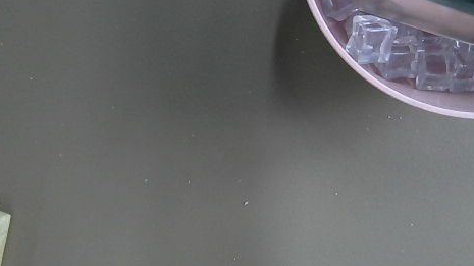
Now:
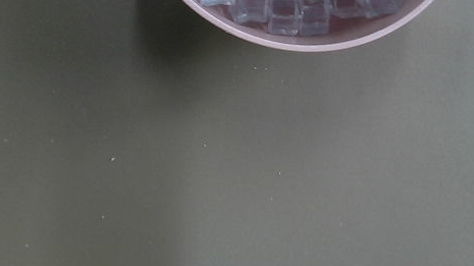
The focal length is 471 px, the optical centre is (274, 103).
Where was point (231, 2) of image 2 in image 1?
[385, 60]
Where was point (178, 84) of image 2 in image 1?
[312, 130]
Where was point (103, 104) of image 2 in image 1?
[238, 148]
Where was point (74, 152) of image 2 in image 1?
[210, 194]
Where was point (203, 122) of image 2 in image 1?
[335, 170]
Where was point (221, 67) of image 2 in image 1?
[355, 115]
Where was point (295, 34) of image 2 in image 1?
[442, 90]
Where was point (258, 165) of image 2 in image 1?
[389, 215]
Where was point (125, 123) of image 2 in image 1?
[259, 168]
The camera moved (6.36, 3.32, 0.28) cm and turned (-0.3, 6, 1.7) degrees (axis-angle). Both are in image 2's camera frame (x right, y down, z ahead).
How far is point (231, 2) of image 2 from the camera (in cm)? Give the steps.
Same point in image 1: (385, 60)
Lens distortion: small
With the camera's turn undone = (385, 60) rotated by (0.3, -6, -1.7) degrees = (333, 56)
Parallax in x = 333 - 231 = 102 px
Pixels from centre = 333 - 274 = 59 px
Depth = (focal length · move right - pixels from centre · move ahead) / parallax = (471 · 6.36 - 59 · 0.28) / 102 = (2995.56 - 16.52) / 102 = 2979.04 / 102 = 29.2 cm
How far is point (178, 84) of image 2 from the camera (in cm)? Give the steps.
Same point in image 1: (312, 130)
Lens distortion: small
With the camera's turn undone = (312, 130) rotated by (0.3, -6, -1.7) degrees = (263, 127)
Parallax in x = 263 - 178 = 85 px
Pixels from centre = 263 - 274 = -11 px
Depth = (focal length · move right - pixels from centre · move ahead) / parallax = (471 · 6.36 - (-11) · 0.28) / 85 = (2995.56 - (-3.08)) / 85 = 2998.64 / 85 = 35.3 cm
